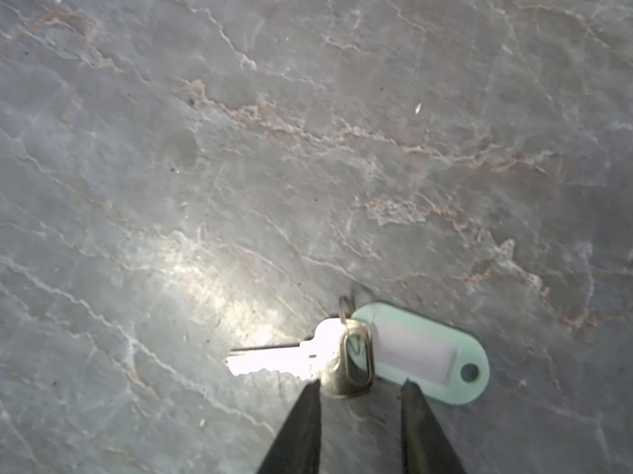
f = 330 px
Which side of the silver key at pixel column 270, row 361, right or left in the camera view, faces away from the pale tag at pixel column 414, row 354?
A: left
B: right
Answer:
A
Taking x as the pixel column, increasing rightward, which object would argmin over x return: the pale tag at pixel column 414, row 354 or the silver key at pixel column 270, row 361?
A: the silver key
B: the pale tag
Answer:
A
